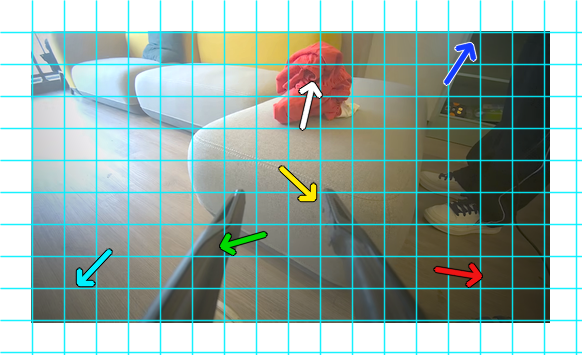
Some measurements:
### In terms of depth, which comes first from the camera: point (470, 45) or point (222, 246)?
point (222, 246)

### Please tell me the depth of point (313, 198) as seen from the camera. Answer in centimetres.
about 36.2 cm

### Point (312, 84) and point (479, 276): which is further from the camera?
point (479, 276)

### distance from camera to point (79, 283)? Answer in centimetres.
about 51.3 cm

